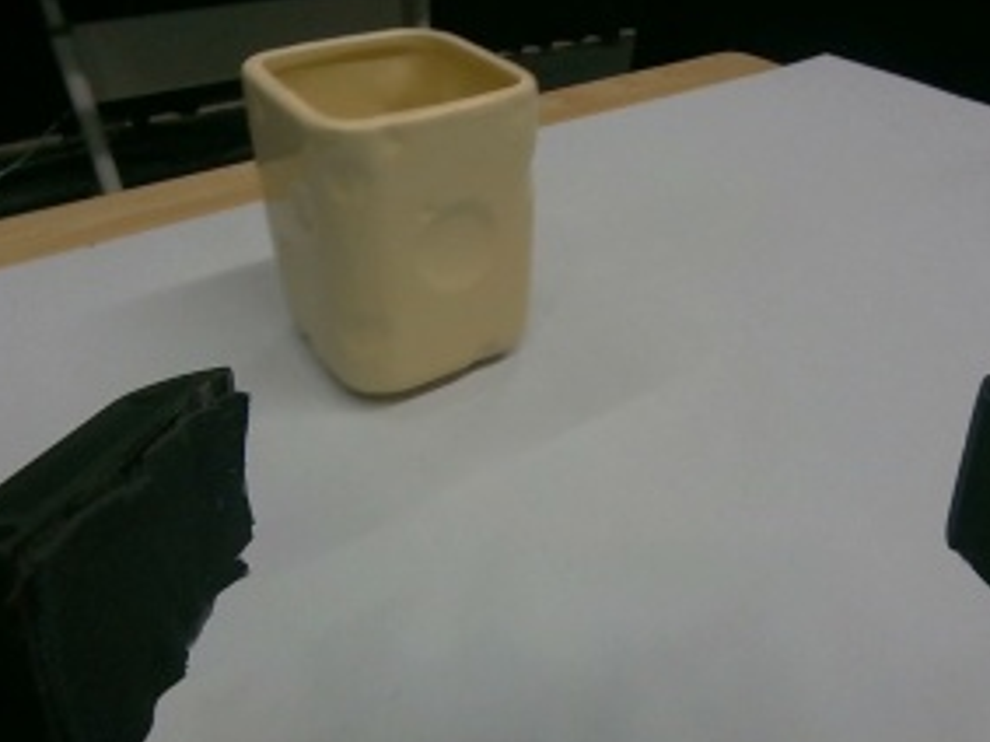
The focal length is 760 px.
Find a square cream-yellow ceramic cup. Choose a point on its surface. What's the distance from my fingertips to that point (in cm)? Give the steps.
Where the fingertips would meet: pixel (592, 428), depth ≈ 11.4 cm
Square cream-yellow ceramic cup: pixel (411, 180), depth ≈ 23.5 cm
Ahead = object depth - fingertip depth = 23.5 - 11.4 = 12.1 cm
Right of the fingertips ≈ -4.6 cm
Down from the fingertips ≈ -6.9 cm
Distance = √(ahead² + right² + down²) = √(12.1² + (-4.6)² + (-6.9)²) = 14.7 cm
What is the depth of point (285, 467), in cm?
26.6
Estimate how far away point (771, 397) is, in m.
0.306
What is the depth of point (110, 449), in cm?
7.3
